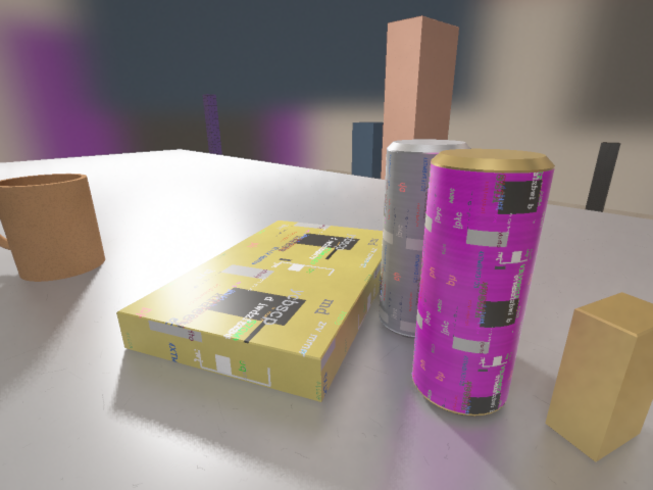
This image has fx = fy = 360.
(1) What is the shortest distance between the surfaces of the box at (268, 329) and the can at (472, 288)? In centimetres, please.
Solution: About 4.4 cm
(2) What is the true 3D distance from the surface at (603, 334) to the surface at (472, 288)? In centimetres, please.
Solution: About 5.6 cm
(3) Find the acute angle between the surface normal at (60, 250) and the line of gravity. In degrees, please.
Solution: About 89 degrees
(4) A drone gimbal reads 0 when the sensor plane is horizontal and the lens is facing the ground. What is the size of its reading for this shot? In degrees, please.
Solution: About 70 degrees
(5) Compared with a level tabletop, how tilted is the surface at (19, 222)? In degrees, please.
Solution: About 90 degrees
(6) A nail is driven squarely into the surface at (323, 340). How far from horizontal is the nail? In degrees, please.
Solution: About 89 degrees
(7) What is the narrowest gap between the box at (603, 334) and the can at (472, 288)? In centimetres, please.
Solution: About 1.9 cm
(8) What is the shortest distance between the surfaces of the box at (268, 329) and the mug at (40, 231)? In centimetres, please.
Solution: About 14.5 cm
